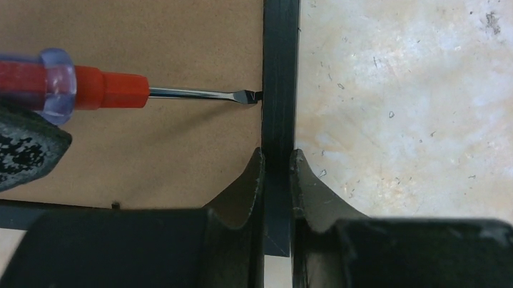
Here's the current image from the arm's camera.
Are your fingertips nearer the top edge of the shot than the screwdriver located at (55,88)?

No.

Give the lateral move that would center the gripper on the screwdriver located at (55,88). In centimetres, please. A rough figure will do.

Something like 5 centimetres left.

